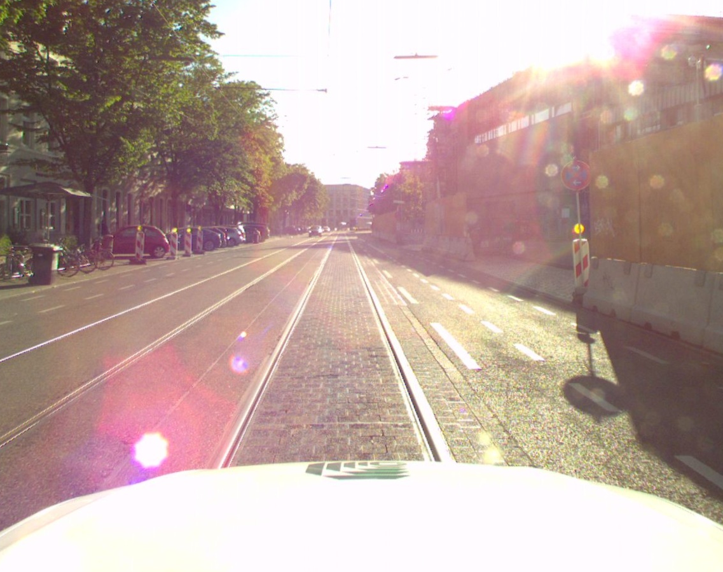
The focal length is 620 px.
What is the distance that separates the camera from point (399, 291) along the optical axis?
14.6 meters

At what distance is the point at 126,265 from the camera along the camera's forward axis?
23.8 metres

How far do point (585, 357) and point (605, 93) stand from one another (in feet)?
180

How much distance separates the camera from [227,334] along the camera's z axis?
859cm

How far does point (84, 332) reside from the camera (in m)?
8.74

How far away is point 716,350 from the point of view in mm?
8063

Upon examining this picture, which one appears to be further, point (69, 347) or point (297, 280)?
point (297, 280)

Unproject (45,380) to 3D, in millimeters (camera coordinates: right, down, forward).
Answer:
(-3058, 882, 5993)

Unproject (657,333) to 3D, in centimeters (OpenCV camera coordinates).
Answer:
(441, 66, 944)

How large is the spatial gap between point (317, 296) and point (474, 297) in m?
3.41

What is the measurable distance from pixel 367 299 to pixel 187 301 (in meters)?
3.62

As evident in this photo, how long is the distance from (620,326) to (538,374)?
4.20m

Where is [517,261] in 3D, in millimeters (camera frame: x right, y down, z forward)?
(6403, -1107, 25626)

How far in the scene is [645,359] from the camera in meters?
7.52

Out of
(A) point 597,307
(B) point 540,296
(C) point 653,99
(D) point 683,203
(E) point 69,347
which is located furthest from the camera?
(C) point 653,99

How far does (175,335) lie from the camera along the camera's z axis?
848 cm

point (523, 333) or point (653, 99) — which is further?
point (653, 99)

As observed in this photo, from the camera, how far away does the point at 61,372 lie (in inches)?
252

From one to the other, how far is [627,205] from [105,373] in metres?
8.66

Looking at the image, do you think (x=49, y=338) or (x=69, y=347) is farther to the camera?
(x=49, y=338)

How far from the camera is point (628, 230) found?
1063cm

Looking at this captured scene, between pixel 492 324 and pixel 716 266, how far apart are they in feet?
10.5

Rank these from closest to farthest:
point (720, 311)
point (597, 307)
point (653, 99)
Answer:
point (720, 311), point (597, 307), point (653, 99)
